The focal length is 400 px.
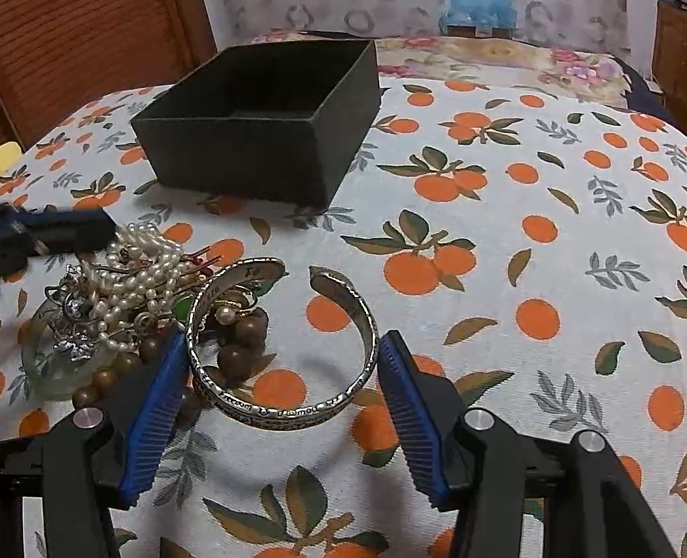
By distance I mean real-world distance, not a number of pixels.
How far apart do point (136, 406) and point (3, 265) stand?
0.278 ft

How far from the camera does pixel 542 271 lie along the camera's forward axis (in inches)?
7.09

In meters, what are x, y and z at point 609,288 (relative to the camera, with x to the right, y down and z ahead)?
(0.132, 0.008, 0.168)

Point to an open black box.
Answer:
(266, 119)

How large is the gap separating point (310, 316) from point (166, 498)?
0.100 meters

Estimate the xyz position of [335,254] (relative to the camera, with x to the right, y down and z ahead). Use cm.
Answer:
(-0.4, -1.2, 20.2)

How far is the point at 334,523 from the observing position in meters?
0.122

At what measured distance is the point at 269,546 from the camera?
0.117 m

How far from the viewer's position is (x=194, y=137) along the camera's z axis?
0.209 metres

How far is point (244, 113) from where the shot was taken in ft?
1.042

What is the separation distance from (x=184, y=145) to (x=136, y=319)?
0.111 m

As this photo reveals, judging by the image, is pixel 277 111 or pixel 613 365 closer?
pixel 613 365

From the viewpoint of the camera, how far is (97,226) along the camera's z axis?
156mm

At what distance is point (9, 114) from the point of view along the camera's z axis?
0.633 metres

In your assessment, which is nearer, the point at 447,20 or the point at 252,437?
the point at 252,437

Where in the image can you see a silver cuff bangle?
(286, 355)

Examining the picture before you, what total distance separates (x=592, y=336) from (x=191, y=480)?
0.574 feet

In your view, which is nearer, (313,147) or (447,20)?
(313,147)

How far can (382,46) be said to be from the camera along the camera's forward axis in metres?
1.201
